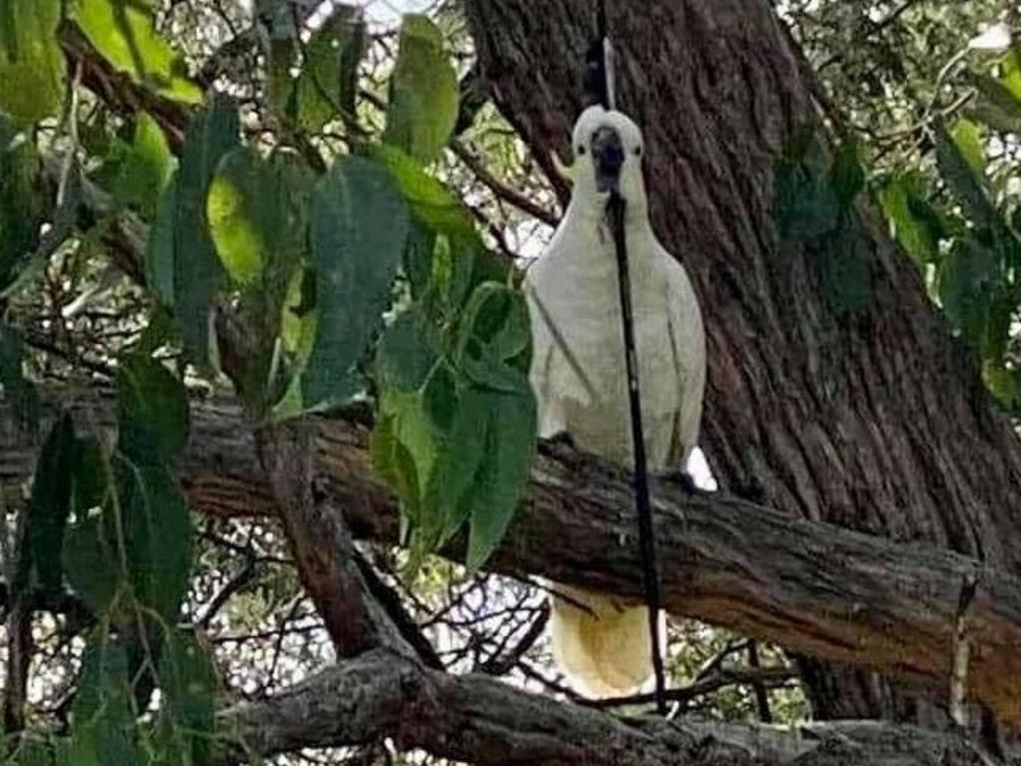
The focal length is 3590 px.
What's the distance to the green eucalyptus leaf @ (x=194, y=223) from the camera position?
2.02 m
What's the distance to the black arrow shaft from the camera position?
2.43 m
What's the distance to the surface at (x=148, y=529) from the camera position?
2.13 m
